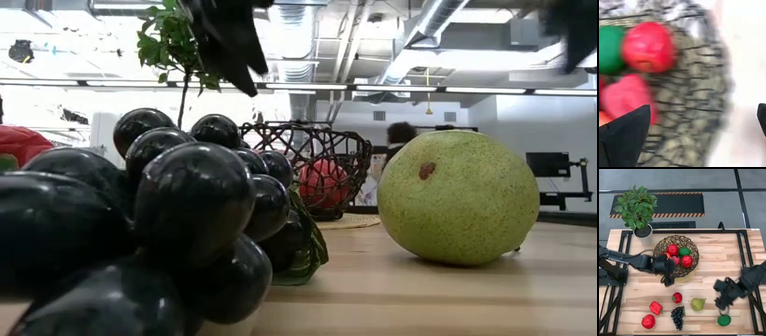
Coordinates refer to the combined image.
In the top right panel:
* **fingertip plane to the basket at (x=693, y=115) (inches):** 5
